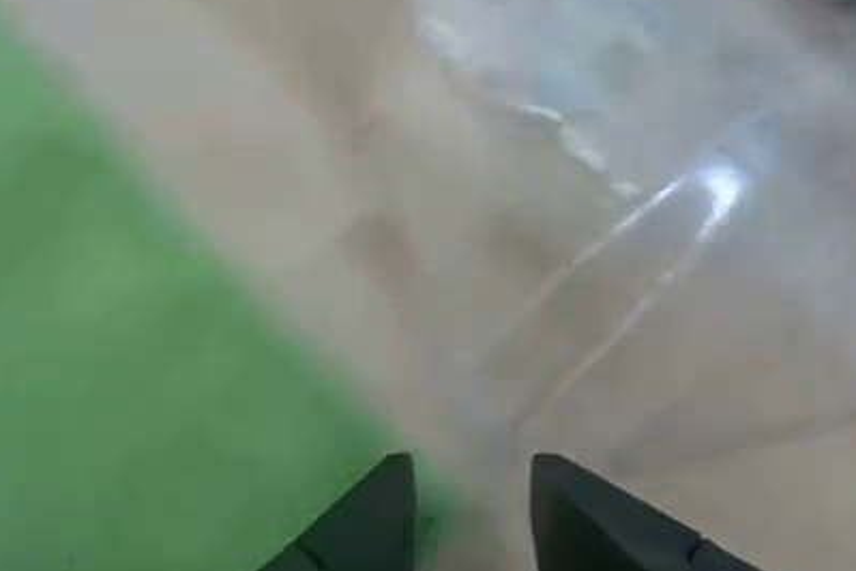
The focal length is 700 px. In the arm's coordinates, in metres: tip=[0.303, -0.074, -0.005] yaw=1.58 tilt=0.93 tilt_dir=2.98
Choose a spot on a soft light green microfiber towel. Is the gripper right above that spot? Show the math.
Soft light green microfiber towel: pixel (33, 432)
Spot straight below the gripper: (444, 512)
Offset right in the picture ≈ -0.070 m
Offset up in the picture ≈ 0.009 m
Picture right, in the arm's axes = (cos(yaw), sin(yaw)) = (cos(1.58), sin(1.58)) = (-0.009, 1.000)
Picture up, in the arm's axes = (-sin(yaw), cos(yaw)) = (-1.000, -0.009)
Move = offset right × picture right + offset up × picture up = -0.070 × (-0.009, 1.000) + 0.009 × (-1.000, -0.009) = (-0.008, -0.070) m
Goal = tip + move = (0.303, -0.074) + (-0.008, -0.070) = (0.295, -0.144) m
Distance to move = √((-0.008)² + (-0.070)²) = 0.070 m
Lined up (within 0.02 m)? 0.070 ≥ 0.02, so no
